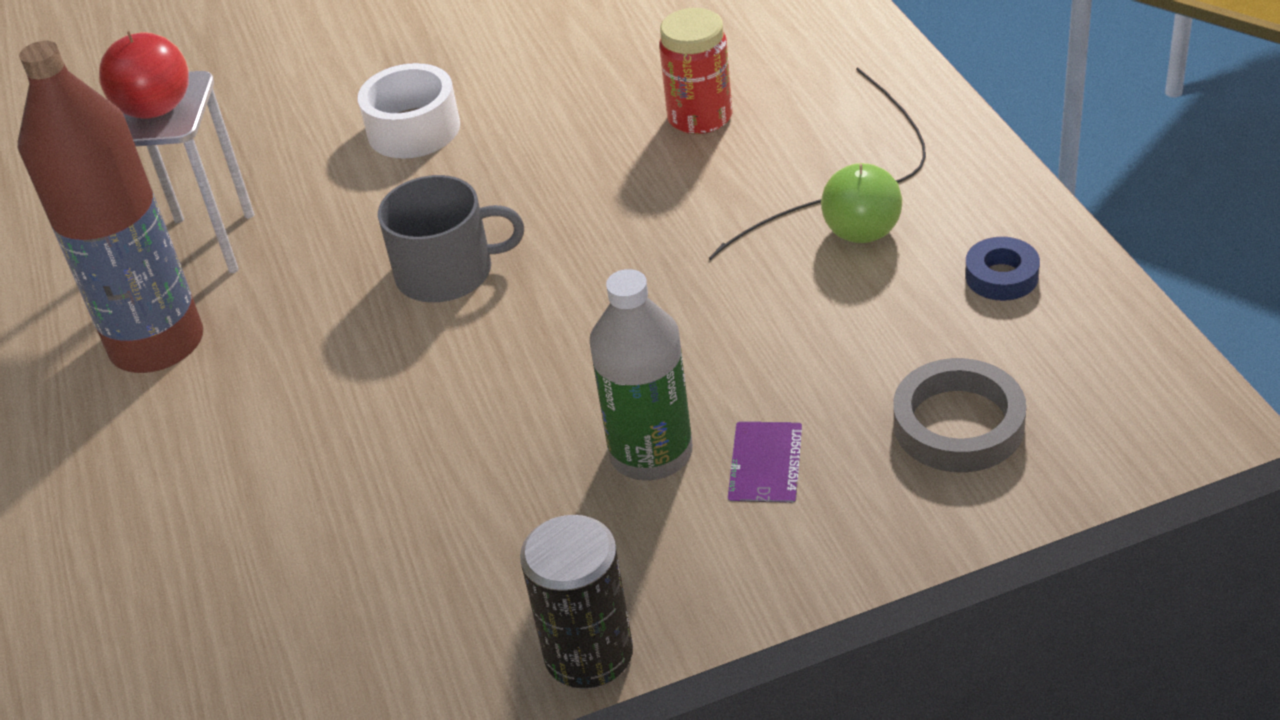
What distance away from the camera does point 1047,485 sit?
1343 mm

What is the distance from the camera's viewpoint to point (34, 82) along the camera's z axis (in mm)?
1366

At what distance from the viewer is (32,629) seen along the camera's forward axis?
1.344 meters

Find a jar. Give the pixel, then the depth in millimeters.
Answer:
(695, 71), 1655 millimeters

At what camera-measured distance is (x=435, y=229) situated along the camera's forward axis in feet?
5.334

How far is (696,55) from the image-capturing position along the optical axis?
64.85 inches

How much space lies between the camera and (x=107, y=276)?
1.466 m

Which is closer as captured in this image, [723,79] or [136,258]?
[136,258]

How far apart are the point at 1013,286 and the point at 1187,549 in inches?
21.53

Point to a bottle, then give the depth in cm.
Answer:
[640, 382], 131.4 cm

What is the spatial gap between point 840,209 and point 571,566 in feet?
1.644

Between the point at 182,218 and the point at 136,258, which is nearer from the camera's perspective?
the point at 136,258

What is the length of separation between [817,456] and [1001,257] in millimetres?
278

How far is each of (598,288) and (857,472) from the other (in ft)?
1.057

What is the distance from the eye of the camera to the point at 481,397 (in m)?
1.478

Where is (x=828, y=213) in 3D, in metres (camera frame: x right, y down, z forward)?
(0.168, -0.130, 1.544)

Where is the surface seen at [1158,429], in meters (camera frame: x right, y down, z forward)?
(0.410, 0.055, 1.372)

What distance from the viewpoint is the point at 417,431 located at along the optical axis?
145.7 cm
